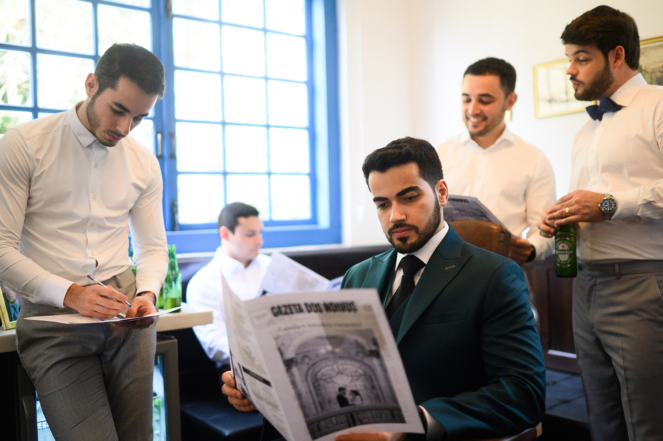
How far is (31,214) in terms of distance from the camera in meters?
1.49

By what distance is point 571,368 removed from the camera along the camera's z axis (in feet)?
9.07

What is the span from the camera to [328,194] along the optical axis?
3.72m

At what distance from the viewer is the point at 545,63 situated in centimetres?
310

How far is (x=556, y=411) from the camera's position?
221 cm

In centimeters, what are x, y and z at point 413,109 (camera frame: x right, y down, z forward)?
(65, -89, 399)

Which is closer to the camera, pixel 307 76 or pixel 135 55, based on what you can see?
pixel 135 55

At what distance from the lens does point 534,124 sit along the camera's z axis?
10.5 feet

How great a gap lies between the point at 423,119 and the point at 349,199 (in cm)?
90

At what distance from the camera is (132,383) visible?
1563 millimetres

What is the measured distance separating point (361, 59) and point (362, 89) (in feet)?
0.73

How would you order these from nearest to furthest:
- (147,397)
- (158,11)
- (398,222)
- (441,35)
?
(398,222)
(147,397)
(158,11)
(441,35)

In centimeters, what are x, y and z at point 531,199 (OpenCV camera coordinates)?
(87, -9, 216)

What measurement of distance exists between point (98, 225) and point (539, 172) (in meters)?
1.75

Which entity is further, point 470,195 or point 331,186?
point 331,186

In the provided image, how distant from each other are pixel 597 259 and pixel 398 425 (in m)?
1.24

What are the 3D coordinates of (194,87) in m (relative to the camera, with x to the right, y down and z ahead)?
(-0.90, -0.87, 3.27)

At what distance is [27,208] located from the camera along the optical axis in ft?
4.88

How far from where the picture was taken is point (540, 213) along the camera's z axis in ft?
7.03

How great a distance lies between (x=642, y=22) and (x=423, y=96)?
1.55 meters

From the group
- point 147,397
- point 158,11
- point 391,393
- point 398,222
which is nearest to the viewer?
point 391,393

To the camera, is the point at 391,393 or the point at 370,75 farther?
the point at 370,75

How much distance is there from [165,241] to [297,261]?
1.18 metres
